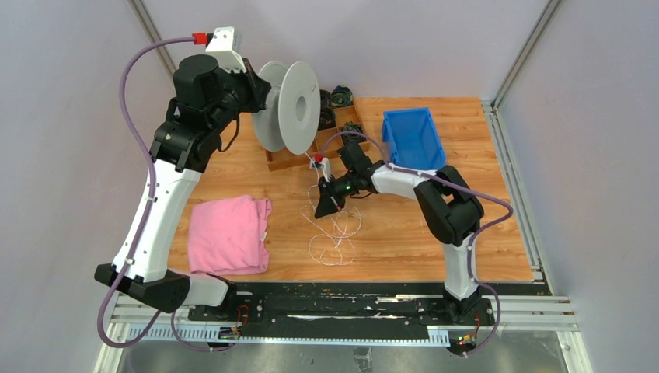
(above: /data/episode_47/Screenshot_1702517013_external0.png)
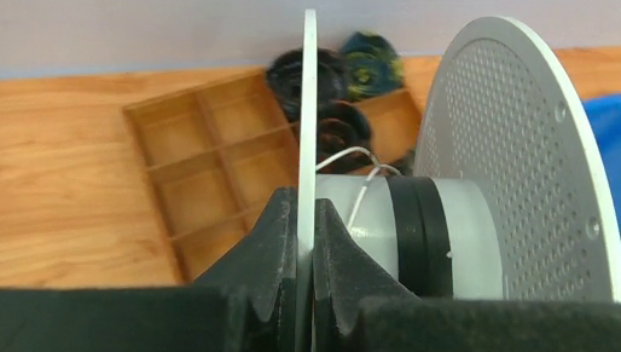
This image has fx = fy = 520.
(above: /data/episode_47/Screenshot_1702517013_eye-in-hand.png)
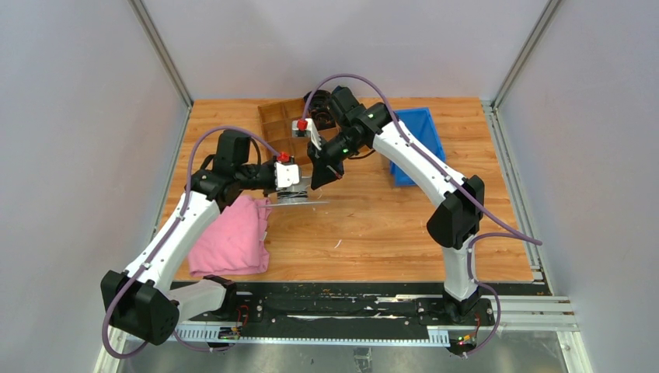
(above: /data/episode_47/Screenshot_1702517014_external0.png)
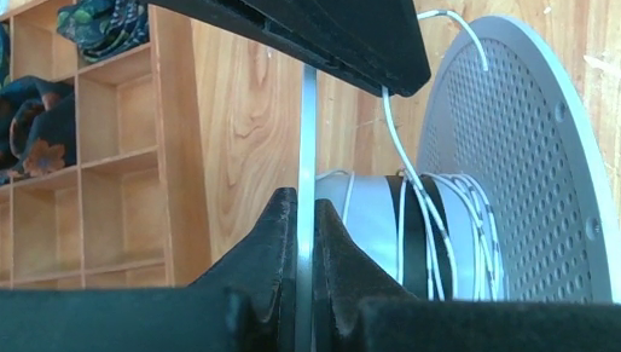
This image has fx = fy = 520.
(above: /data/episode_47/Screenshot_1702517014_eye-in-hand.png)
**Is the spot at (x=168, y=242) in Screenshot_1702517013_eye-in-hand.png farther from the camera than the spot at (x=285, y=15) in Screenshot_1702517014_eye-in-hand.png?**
Yep.

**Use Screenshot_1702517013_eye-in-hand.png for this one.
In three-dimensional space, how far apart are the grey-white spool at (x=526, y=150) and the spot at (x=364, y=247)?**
~5.5 cm.

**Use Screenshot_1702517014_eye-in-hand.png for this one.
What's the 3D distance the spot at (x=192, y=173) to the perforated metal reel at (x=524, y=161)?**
~31.5 cm.

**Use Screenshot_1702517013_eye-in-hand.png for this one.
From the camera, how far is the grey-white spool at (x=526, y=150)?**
~14.3 cm.

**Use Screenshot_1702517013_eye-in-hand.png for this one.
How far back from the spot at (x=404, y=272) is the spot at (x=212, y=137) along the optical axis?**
~46.7 cm.

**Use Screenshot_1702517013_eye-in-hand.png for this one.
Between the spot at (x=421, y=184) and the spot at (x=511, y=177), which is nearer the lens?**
The spot at (x=511, y=177).

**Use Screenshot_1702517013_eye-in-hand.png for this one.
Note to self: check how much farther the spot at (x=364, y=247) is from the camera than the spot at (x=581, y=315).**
~12.9 cm.

